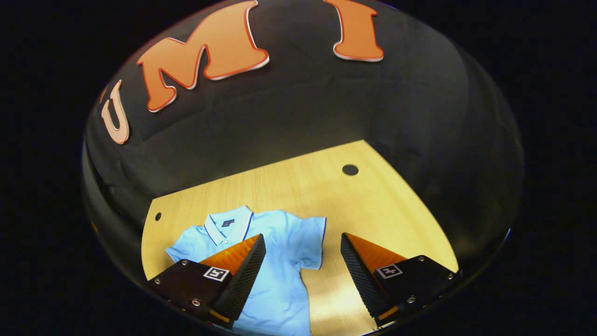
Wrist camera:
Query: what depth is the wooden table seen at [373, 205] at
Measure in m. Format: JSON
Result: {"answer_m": 0.332}
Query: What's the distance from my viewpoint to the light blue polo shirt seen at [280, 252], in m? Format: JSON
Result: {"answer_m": 0.288}
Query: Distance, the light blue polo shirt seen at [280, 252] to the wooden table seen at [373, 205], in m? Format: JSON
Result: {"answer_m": 0.258}
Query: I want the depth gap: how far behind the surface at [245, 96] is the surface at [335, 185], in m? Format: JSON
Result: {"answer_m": 0.105}
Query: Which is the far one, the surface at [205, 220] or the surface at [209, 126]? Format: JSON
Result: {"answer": "surface at [205, 220]"}
